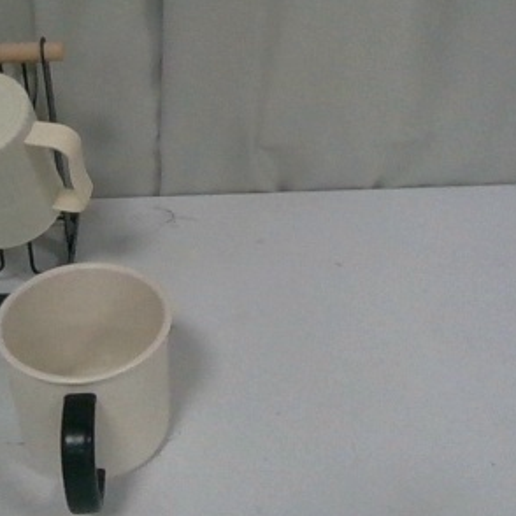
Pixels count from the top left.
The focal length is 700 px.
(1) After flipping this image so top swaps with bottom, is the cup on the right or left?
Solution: Left
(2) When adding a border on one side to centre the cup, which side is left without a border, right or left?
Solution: Right
